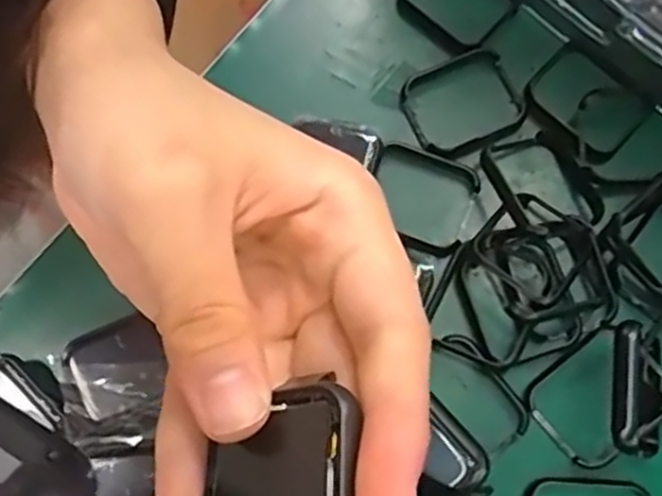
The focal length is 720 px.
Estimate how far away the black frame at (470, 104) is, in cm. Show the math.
Edges: (410, 129), (510, 82)
True span ≈ 4.5 cm
Apparent span = sqrt((510 - 410)^2 + (129 - 82)^2) = 110 px
Depth = focal length * true span / apparent span = 720 * 4.5 / 110 = 29.5 cm
